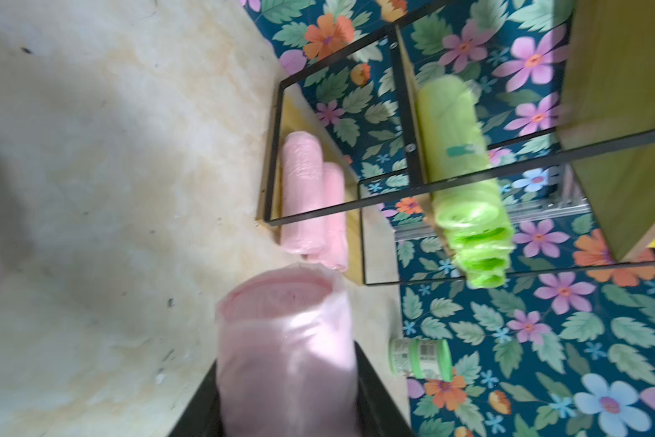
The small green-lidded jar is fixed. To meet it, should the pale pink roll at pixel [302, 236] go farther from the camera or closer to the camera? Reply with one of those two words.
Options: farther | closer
farther
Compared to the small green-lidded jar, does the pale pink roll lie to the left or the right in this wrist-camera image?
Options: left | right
left
